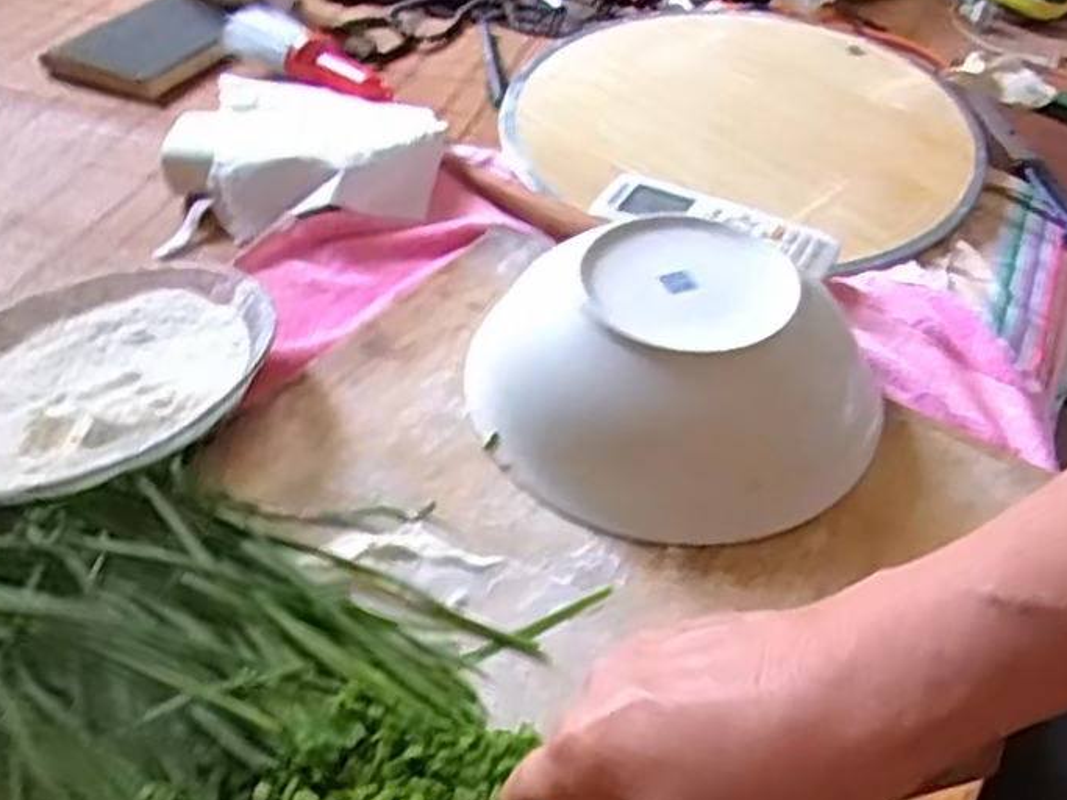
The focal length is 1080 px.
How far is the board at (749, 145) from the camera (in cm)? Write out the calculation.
Edges: (522, 72), (982, 188)
Real span ≈ 35.2 cm
Span in pixels = √((982 − 522)² + (188 − 72)²) = 474 px
Depth = focal length × real span / span in pixels = 1080 × 35.2 / 474 = 80.2 cm
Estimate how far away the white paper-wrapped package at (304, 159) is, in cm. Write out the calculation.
Edges: (162, 142), (433, 196)
Real span ≈ 17.9 cm
Span in pixels = √((433 − 162)² + (196 − 142)²) = 276 px
Depth = focal length × real span / span in pixels = 1080 × 17.9 / 276 = 70.0 cm
